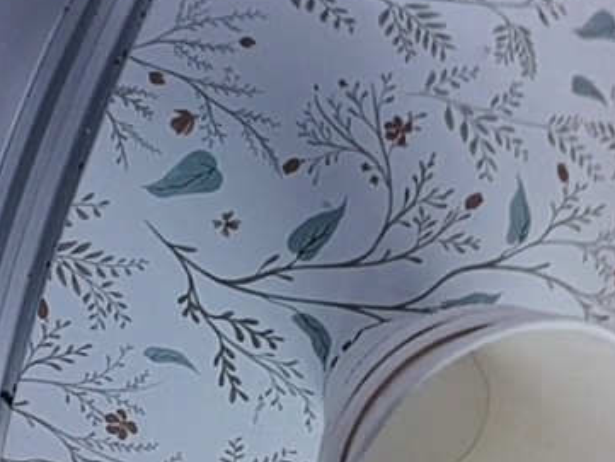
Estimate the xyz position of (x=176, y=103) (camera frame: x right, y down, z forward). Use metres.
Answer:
(-0.059, -0.057, 0.252)

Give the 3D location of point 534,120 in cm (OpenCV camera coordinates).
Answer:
(11.0, -5.4, 26.4)

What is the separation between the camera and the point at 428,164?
0.259 m

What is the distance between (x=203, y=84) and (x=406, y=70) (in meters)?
0.094

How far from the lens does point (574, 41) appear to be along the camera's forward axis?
0.269m

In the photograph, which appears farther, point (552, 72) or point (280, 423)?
point (552, 72)

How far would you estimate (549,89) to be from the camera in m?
0.266

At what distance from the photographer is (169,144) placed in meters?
0.251

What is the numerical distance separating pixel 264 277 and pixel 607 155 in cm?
18.0

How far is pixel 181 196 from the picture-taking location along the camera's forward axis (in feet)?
0.819

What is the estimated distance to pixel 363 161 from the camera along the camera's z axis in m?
0.257

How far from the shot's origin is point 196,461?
0.795 feet

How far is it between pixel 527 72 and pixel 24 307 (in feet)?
0.869

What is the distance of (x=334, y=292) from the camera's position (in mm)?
252

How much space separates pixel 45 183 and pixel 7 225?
3.1cm

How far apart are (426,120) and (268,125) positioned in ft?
0.238

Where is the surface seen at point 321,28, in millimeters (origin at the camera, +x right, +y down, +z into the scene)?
(6, -94, 259)

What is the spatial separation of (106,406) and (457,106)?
0.211 meters

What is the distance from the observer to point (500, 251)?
0.848 ft

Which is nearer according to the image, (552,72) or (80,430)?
(80,430)
